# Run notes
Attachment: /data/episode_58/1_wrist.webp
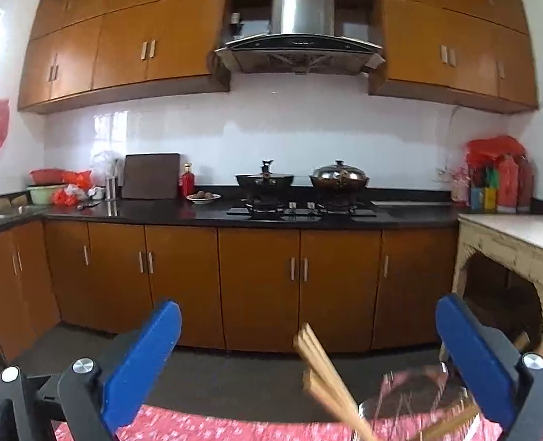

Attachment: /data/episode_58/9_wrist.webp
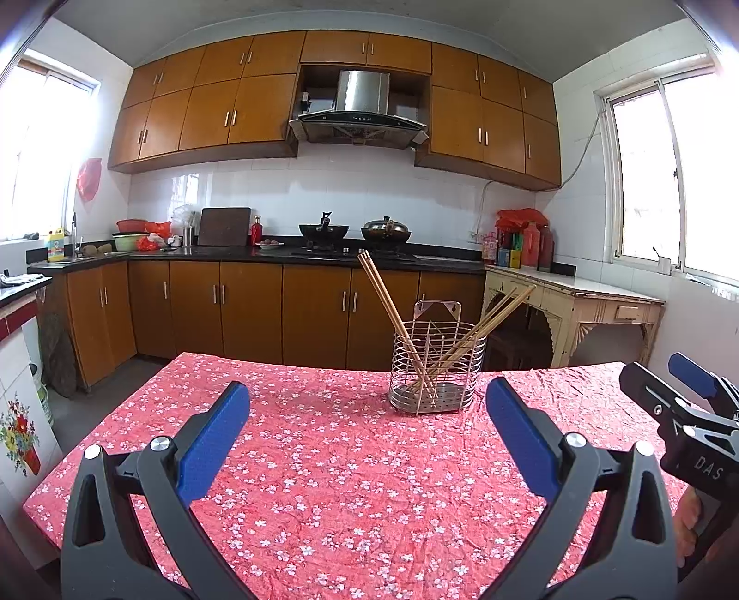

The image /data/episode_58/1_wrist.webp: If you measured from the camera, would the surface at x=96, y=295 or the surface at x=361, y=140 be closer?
the surface at x=96, y=295
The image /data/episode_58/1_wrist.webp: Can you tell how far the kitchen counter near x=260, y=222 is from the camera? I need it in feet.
approximately 4.5 ft
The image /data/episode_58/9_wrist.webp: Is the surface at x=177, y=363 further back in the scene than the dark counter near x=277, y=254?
no
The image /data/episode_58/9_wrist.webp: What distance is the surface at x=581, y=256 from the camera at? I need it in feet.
approximately 5.1 ft
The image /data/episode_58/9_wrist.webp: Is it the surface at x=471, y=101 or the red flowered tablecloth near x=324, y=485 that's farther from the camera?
the surface at x=471, y=101
